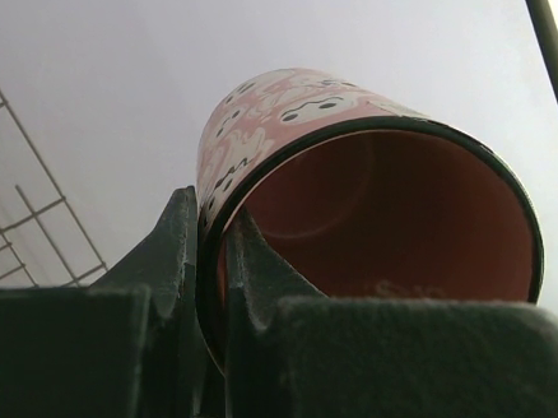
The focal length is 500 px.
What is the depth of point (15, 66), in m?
0.604
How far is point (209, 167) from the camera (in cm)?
14.3
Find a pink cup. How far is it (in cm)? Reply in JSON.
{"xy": [381, 203], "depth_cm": 18.4}
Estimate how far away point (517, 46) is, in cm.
73.0
